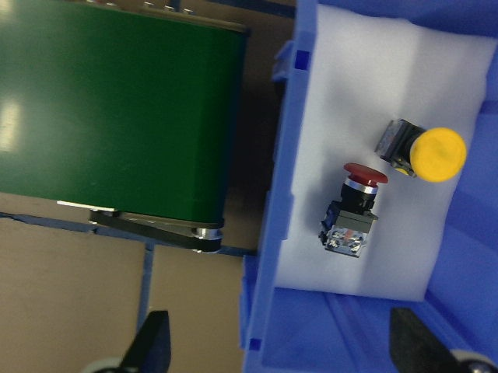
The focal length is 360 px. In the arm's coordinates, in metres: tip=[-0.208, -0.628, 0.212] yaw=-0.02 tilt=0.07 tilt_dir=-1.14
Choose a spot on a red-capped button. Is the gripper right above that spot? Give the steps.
Red-capped button: at (363, 175)
Spot straight below the gripper: (265, 256)
Gap right in the picture: about 0.084 m
Gap up in the picture: about 0.041 m
Picture right, in the arm's axes = (cos(yaw), sin(yaw)) = (cos(-0.02), sin(-0.02)) = (1.000, -0.020)
Picture up, in the arm's axes = (-sin(yaw), cos(yaw)) = (0.020, 1.000)
Move = gap right * picture right + gap up * picture up = 0.084 * (1.000, -0.020) + 0.041 * (0.020, 1.000) = (0.085, 0.039) m
New position = tip + move = (-0.208, -0.628) + (0.085, 0.039) = (-0.123, -0.589) m
Length of the move = sqrt(0.085^2 + 0.039^2) = 0.094 m
Lined up (within 0.02 m)? 0.094 >= 0.02, so no
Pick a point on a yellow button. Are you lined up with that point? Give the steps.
Yellow button: at (438, 153)
Spot straight below the gripper: (265, 256)
Gap right in the picture: about 0.124 m
Gap up in the picture: about 0.060 m
Picture right, in the arm's axes = (cos(yaw), sin(yaw)) = (cos(-0.02), sin(-0.02)) = (1.000, -0.020)
Picture up, in the arm's axes = (-sin(yaw), cos(yaw)) = (0.020, 1.000)
Move = gap right * picture right + gap up * picture up = 0.124 * (1.000, -0.020) + 0.060 * (0.020, 1.000) = (0.125, 0.058) m
New position = tip + move = (-0.208, -0.628) + (0.125, 0.058) = (-0.083, -0.570) m
Length of the move = sqrt(0.125^2 + 0.058^2) = 0.138 m
Lined up (within 0.02 m)? 0.138 >= 0.02, so no
